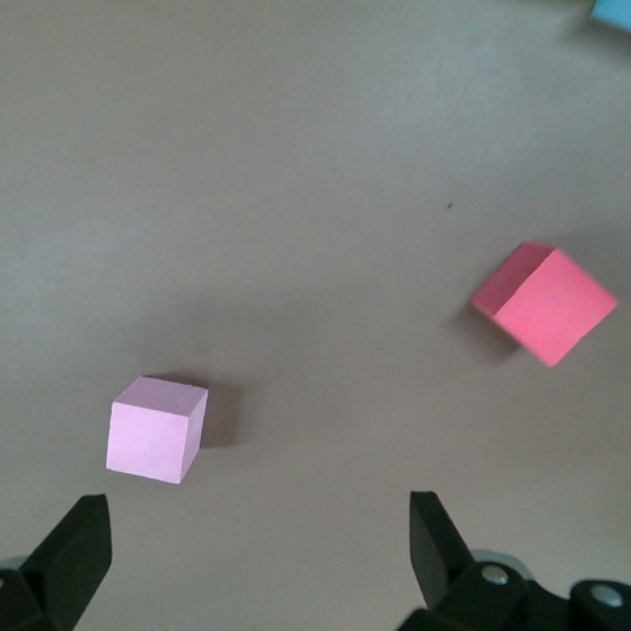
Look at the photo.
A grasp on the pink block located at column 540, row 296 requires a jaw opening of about 3.1 inches.
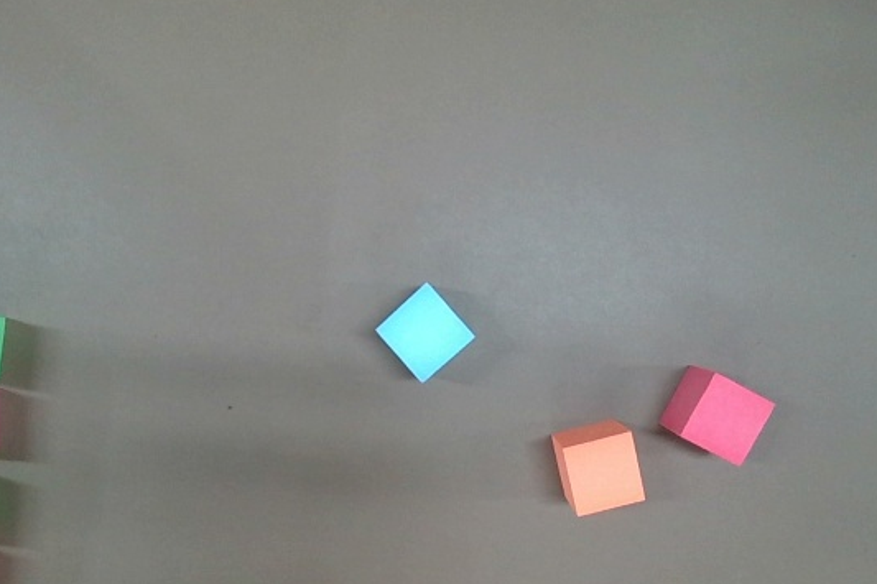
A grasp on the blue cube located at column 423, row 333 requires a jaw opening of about 2.3 inches.
